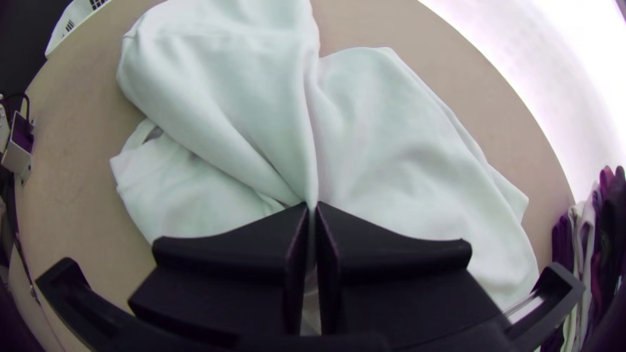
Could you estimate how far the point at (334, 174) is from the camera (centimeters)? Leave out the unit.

13.4

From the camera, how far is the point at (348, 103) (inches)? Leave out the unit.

6.0

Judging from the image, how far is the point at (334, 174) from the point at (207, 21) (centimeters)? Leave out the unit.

18.6

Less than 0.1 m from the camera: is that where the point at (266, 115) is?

No

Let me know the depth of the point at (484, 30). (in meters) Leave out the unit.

0.271

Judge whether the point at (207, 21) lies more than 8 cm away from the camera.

Yes

